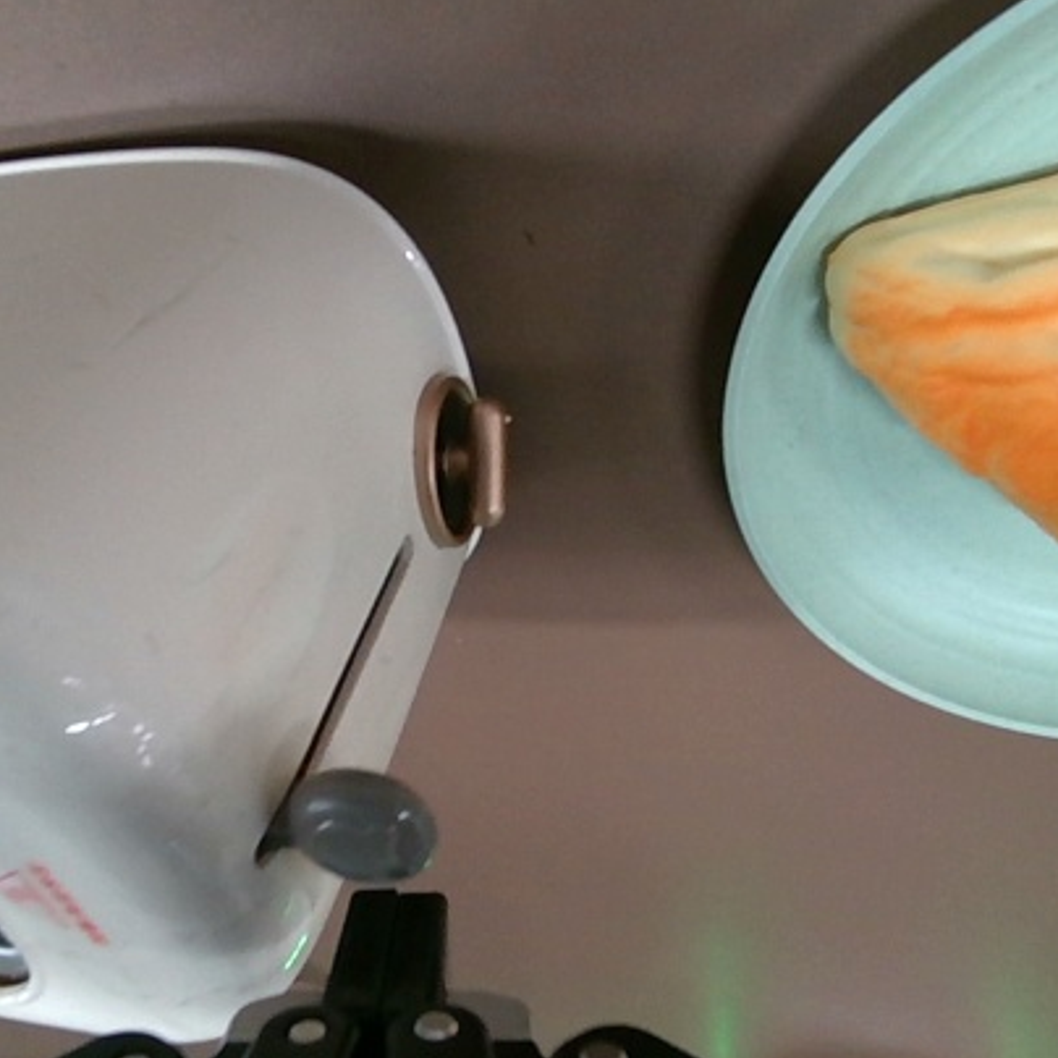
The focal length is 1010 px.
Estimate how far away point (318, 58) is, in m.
0.221
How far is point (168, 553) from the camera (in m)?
0.149
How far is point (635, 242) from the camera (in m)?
0.232
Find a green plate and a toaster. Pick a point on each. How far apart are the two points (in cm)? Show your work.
Green plate: pixel (896, 556), depth ≈ 26.6 cm
Toaster: pixel (58, 485), depth ≈ 14.6 cm
Offset in the image plane ≈ 17.3 cm
Depth offset = 26.6 - 14.6 = 12.0 cm
Distance = √(offset in the image plane² + depth offset²) = √(17.3² + 12.0²) = 21.1 cm
